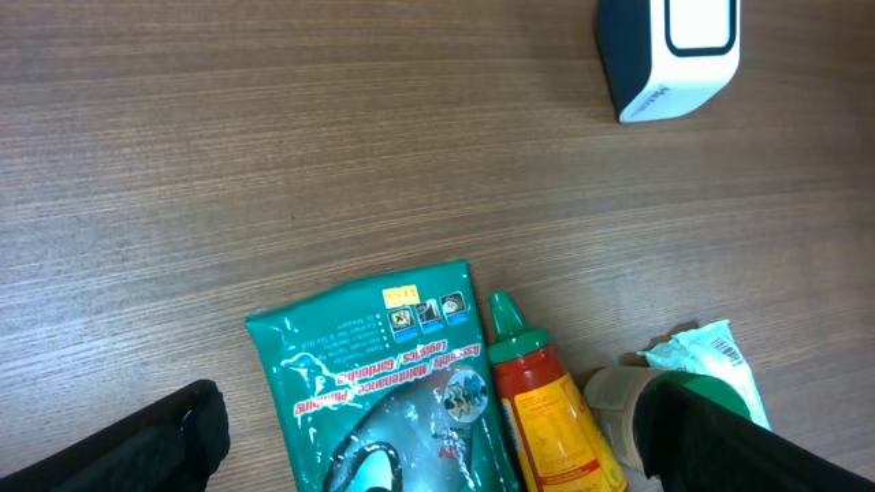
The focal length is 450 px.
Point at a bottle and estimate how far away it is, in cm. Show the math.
Pixel: (563, 450)
Edges: (507, 420), (574, 384)
Size in pixels = sqrt((574 - 507)^2 + (420 - 384)^2) = 76 px
True size: about 4.7 cm
Depth = focal length * true size / size in pixels = 450 * 4.7 / 76 = 27.8 cm
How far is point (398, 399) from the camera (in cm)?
26.2
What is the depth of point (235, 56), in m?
0.29
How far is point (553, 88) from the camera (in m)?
0.36
